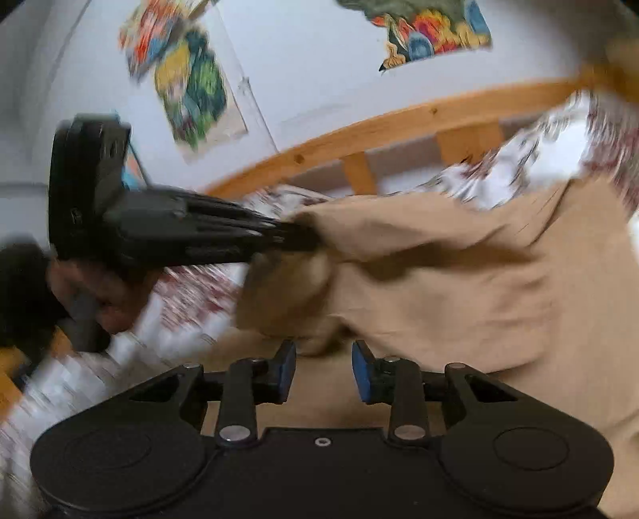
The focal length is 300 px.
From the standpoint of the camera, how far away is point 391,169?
22.32 inches

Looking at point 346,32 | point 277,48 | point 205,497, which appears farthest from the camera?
point 277,48

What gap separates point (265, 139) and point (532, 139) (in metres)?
0.592

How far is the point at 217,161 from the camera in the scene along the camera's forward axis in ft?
2.516

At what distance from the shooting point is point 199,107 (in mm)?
688

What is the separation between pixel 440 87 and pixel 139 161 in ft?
3.302

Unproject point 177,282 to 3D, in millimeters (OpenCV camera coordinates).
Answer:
(-296, 13, 549)

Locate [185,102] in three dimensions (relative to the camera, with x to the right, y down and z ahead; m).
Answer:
(-0.401, -0.503, 0.689)

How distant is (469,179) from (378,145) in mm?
197

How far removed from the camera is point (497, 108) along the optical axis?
1.303ft

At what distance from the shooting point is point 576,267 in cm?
20.6

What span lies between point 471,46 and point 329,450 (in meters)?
0.643

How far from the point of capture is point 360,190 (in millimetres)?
599

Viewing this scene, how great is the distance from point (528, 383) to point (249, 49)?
0.803 m

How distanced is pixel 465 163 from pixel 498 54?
9.79 inches

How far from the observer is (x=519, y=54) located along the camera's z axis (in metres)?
0.354

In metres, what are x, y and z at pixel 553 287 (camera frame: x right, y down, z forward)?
(0.216, 0.010, 0.222)

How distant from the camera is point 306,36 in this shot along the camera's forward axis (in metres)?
0.493

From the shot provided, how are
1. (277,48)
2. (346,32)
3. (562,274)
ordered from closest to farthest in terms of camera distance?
(562,274), (346,32), (277,48)

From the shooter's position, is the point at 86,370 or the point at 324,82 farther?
the point at 324,82

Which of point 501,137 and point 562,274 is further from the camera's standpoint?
point 501,137

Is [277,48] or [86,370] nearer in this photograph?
[86,370]

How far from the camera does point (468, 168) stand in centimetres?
44.7
